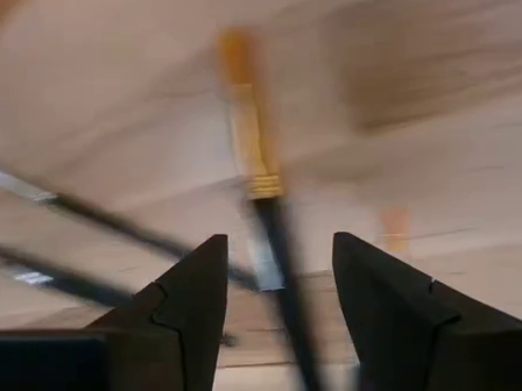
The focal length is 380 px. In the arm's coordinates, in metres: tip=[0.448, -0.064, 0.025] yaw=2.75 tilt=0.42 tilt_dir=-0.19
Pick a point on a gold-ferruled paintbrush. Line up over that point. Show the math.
Gold-ferruled paintbrush: at (252, 147)
Going straight down, the gripper lands at: (313, 203)
Gap right in the image: about -0.022 m
Gap up in the image: about 0.019 m
Image right, in the arm's axes = (cos(yaw), sin(yaw)) = (cos(2.75), sin(2.75)) = (-0.924, 0.382)
Image up, in the arm's axes = (-sin(yaw), cos(yaw)) = (-0.382, -0.924)
Move = gap right * image right + gap up * image up = -0.022 * (-0.924, 0.382) + 0.019 * (-0.382, -0.924) = (0.013, -0.026) m
Goal = tip + move = (0.448, -0.064) + (0.013, -0.026) = (0.461, -0.090) m
Length of the move = sqrt(0.013^2 + (-0.026)^2) = 0.029 m
Lined up to begin with (within 0.02 m)? 0.029 >= 0.02, so no
